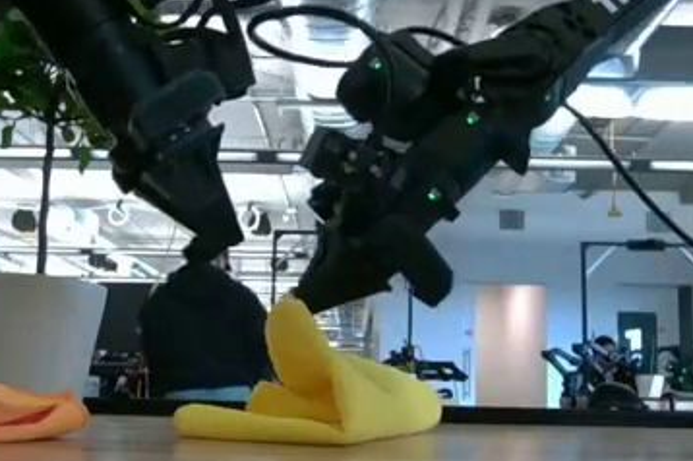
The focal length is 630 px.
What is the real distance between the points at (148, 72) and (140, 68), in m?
0.005
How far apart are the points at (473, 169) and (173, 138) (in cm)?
21.4
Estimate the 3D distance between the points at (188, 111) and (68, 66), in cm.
10.1
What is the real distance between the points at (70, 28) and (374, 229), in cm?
22.2
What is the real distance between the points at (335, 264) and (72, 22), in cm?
22.4
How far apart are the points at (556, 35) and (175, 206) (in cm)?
29.5
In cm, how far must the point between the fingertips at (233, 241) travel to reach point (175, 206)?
4.9
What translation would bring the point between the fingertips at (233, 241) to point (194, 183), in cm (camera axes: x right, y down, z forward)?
-1.8, -3.2, -4.1
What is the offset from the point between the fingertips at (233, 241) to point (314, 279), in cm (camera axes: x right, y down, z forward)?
5.7, 2.6, 1.9
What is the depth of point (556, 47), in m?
0.44
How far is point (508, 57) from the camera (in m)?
0.44
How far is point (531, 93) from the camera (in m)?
0.45
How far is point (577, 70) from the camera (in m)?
0.46
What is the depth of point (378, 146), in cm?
41.8
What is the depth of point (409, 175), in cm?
45.7
